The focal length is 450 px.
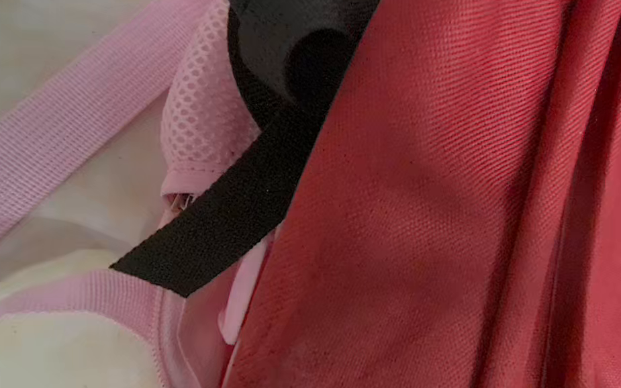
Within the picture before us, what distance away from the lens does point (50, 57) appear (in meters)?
0.19

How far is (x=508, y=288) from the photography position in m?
0.11

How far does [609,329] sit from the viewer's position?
0.14 meters

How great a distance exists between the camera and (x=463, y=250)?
0.354ft

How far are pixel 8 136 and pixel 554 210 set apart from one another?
7.03 inches

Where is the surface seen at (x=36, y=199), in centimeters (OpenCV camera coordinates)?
(-8.9, 0.1, 18.5)

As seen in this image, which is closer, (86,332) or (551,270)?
(551,270)

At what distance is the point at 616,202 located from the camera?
0.13 metres

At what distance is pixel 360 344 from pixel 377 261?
18 mm

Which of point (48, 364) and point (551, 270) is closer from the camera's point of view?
point (551, 270)

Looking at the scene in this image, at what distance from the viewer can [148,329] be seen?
178 mm

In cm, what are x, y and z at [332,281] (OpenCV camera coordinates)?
(0.6, 1.9, 10.7)

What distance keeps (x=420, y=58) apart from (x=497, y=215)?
0.04 m

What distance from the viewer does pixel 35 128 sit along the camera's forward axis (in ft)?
0.61

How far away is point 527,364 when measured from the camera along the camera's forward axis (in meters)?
0.11

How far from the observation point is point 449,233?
0.11 m

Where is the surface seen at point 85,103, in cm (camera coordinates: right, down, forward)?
(-7.7, -3.1, 19.0)

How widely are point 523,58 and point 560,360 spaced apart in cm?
8.3

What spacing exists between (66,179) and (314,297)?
11.9cm
